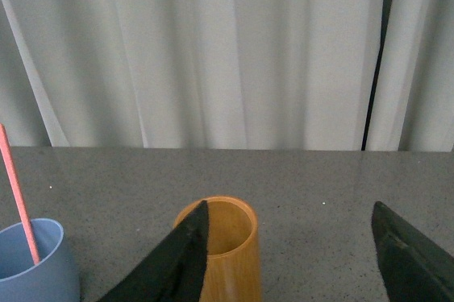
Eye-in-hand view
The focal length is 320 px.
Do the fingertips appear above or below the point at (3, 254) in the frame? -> above
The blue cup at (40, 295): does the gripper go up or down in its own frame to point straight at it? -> down
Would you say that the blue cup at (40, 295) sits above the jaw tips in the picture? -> no
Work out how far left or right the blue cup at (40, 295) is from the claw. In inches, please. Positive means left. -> 8.5
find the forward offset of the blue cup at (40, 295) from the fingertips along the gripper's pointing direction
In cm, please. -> 11.2
